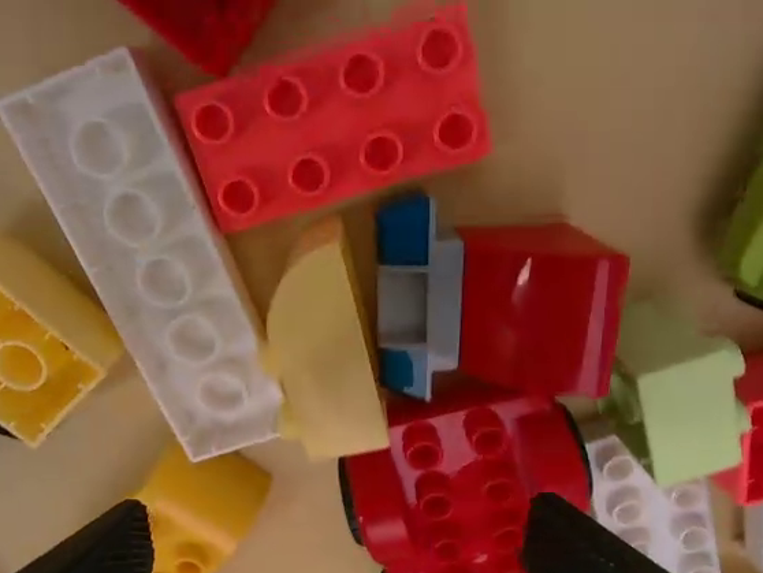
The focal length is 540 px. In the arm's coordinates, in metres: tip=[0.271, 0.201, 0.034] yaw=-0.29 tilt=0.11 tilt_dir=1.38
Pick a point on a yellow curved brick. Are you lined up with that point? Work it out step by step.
Yellow curved brick: at (326, 343)
Going straight down, the gripper lands at: (340, 430)
Gap right in the picture: about -0.003 m
Gap up in the picture: about 0.022 m
Picture right, in the arm's axes = (cos(yaw), sin(yaw)) = (cos(-0.29), sin(-0.29)) = (0.958, -0.286)
Picture up, in the arm's axes = (-sin(yaw), cos(yaw)) = (0.286, 0.958)
Move = gap right * picture right + gap up * picture up = -0.003 * (0.958, -0.286) + 0.022 * (0.286, 0.958) = (0.003, 0.022) m
Target = tip + move = (0.271, 0.201) + (0.003, 0.022) = (0.274, 0.223) m
Distance to move = sqrt(0.003^2 + 0.022^2) = 0.022 m
Lined up (within 0.02 m)? 0.022 >= 0.02, so no
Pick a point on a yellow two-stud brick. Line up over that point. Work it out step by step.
Yellow two-stud brick: at (4, 330)
Going straight down, the gripper lands at: (340, 430)
Gap right in the picture: about -0.081 m
Gap up in the picture: about 0.022 m
Picture right, in the arm's axes = (cos(yaw), sin(yaw)) = (cos(-0.29), sin(-0.29)) = (0.958, -0.286)
Picture up, in the arm's axes = (-sin(yaw), cos(yaw)) = (0.286, 0.958)
Move = gap right * picture right + gap up * picture up = -0.081 * (0.958, -0.286) + 0.022 * (0.286, 0.958) = (-0.071, 0.044) m
Target = tip + move = (0.271, 0.201) + (-0.071, 0.044) = (0.200, 0.245) m
Distance to move = sqrt((-0.071)^2 + 0.044^2) = 0.084 m
Lined up to begin with (within 0.02 m)? 0.084 >= 0.02, so no
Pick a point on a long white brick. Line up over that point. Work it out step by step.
Long white brick: at (141, 246)
Going straight down, the gripper lands at: (340, 430)
Gap right in the picture: about -0.048 m
Gap up in the picture: about 0.040 m
Picture right, in the arm's axes = (cos(yaw), sin(yaw)) = (cos(-0.29), sin(-0.29)) = (0.958, -0.286)
Picture up, in the arm's axes = (-sin(yaw), cos(yaw)) = (0.286, 0.958)
Move = gap right * picture right + gap up * picture up = -0.048 * (0.958, -0.286) + 0.040 * (0.286, 0.958) = (-0.035, 0.052) m
Target = tip + move = (0.271, 0.201) + (-0.035, 0.052) = (0.236, 0.253) m
Distance to move = sqrt((-0.035)^2 + 0.052^2) = 0.063 m
Lined up to begin with (within 0.02 m)? 0.063 >= 0.02, so no
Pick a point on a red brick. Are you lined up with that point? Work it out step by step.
Red brick: at (332, 122)
Going straight down, the gripper lands at: (340, 430)
Gap right in the picture: about -0.002 m
Gap up in the picture: about 0.068 m
Picture right, in the arm's axes = (cos(yaw), sin(yaw)) = (cos(-0.29), sin(-0.29)) = (0.958, -0.286)
Picture up, in the arm's axes = (-sin(yaw), cos(yaw)) = (0.286, 0.958)
Move = gap right * picture right + gap up * picture up = -0.002 * (0.958, -0.286) + 0.068 * (0.286, 0.958) = (0.018, 0.066) m
Target = tip + move = (0.271, 0.201) + (0.018, 0.066) = (0.289, 0.267) m
Distance to move = sqrt(0.018^2 + 0.066^2) = 0.068 m
Lined up (within 0.02 m)? 0.068 >= 0.02, so no
